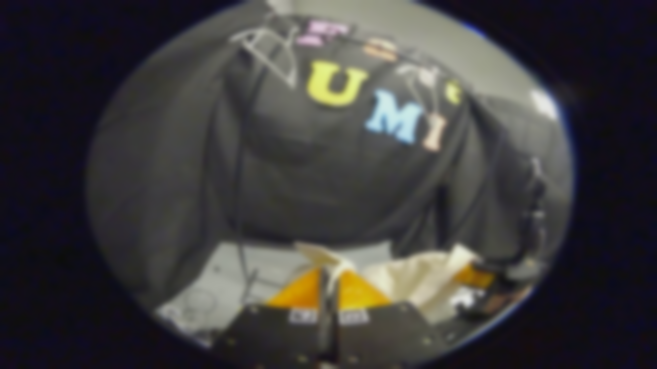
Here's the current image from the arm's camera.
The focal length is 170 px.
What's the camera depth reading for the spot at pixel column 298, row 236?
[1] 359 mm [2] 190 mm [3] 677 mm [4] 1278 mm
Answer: [4]
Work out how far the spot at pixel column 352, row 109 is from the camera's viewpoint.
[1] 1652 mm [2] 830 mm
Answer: [2]
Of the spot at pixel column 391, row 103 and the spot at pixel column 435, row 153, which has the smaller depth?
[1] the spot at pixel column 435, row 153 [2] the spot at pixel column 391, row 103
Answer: [2]
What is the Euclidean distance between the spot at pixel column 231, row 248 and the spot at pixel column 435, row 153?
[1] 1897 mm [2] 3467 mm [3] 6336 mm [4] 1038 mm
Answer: [1]
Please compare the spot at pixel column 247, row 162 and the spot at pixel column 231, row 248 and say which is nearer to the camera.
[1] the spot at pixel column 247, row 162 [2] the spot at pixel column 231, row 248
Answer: [1]
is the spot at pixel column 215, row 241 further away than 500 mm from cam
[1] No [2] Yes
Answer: [2]
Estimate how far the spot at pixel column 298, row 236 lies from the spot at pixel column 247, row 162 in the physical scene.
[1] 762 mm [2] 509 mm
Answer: [1]
